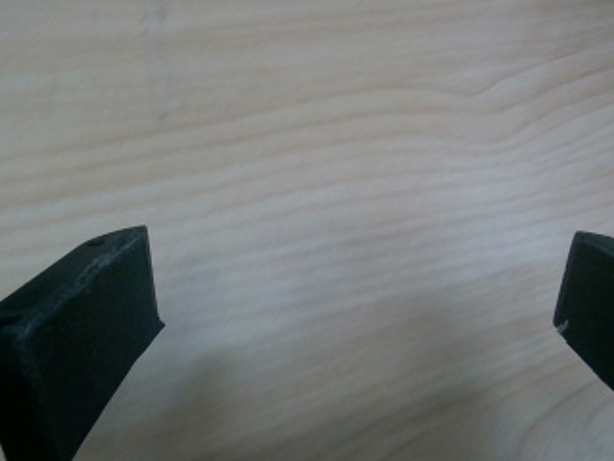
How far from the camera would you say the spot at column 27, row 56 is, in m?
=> 0.178 m
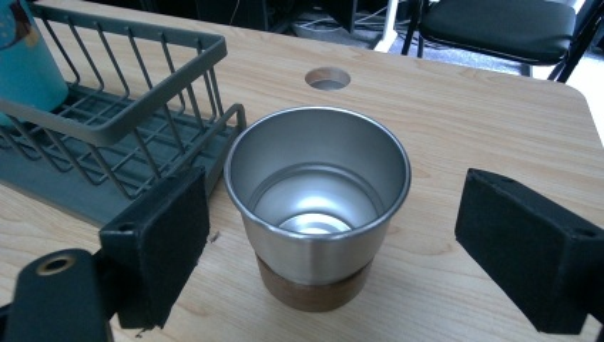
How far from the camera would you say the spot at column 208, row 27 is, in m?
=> 0.442 m
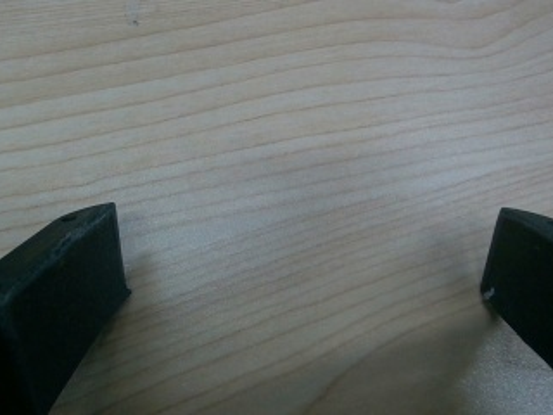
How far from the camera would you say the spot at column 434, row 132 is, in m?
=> 0.123 m
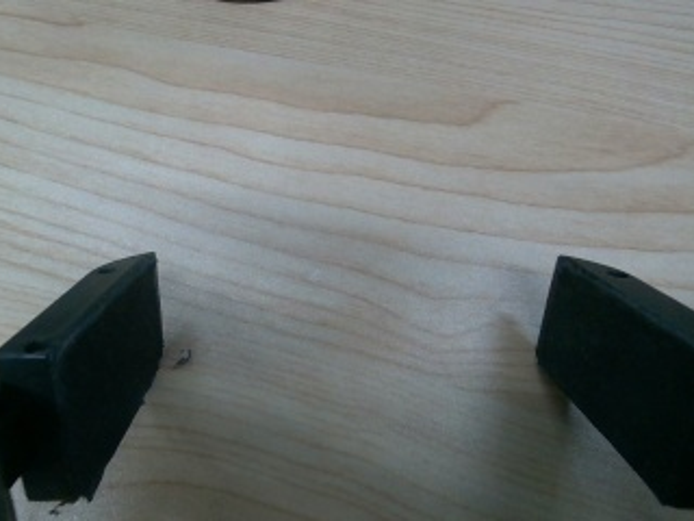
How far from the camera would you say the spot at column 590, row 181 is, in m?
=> 0.129 m
